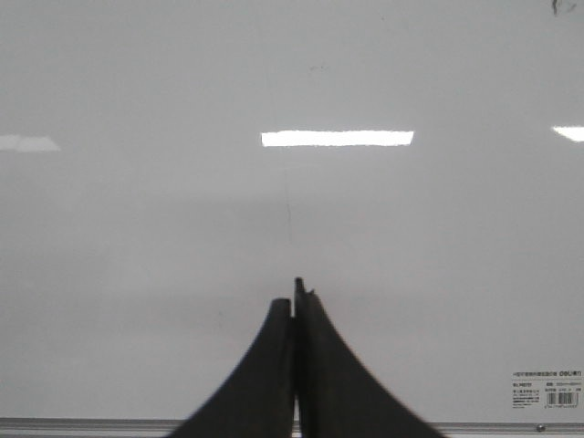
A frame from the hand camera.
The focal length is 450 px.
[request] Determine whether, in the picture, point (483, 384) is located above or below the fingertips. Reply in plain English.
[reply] Point (483, 384) appears below the fingertips in the picture.
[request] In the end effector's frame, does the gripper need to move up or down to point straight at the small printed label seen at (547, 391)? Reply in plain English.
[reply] In the gripper frame, the vertical direction toward the small printed label seen at (547, 391) is down.
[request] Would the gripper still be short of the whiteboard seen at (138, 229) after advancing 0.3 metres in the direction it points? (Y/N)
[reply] N
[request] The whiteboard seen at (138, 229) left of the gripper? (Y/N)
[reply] Y
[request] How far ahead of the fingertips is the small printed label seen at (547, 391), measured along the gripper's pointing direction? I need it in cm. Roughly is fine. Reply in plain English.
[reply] The small printed label seen at (547, 391) lies ahead of the gripper tips, along the gripper axis, by 17 centimetres.
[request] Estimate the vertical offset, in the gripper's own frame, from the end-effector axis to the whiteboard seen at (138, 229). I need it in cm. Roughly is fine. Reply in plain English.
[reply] The gripper's vertical error to the whiteboard seen at (138, 229), expressed in its own frame, is 5 centimetres down.
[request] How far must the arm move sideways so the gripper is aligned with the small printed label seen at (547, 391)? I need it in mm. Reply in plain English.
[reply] Seen from the wrist camera, the small printed label seen at (547, 391) is offset from the fingertips by 184 millimetres right.
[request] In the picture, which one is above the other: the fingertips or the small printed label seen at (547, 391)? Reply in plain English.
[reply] In the picture, the fingertips are above the small printed label seen at (547, 391).
